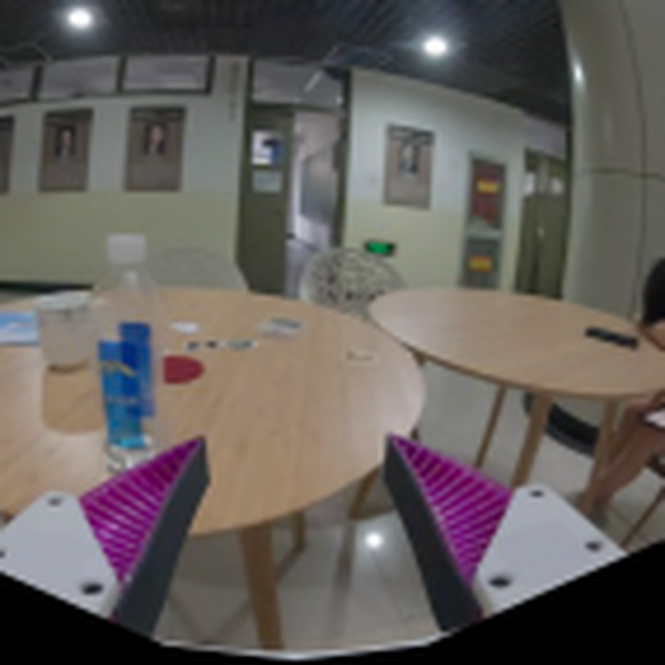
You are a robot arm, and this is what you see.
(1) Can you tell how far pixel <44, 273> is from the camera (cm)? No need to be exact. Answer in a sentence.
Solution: Along the camera's viewing axis, pixel <44, 273> is 307 centimeters out.
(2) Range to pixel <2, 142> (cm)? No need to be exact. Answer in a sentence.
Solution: Pixel <2, 142> is at a depth of 252 centimeters.
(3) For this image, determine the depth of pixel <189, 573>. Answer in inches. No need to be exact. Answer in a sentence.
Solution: Pixel <189, 573> sits 36 inches from the camera.
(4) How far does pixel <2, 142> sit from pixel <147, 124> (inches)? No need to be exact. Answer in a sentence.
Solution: A string stretched from pixel <147, 124> to pixel <2, 142> would measure 59 inches.
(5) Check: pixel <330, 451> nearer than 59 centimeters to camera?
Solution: Yes.
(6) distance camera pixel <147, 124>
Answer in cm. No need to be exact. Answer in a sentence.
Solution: Pixel <147, 124> lies at roughly 306 centimeters from the camera.
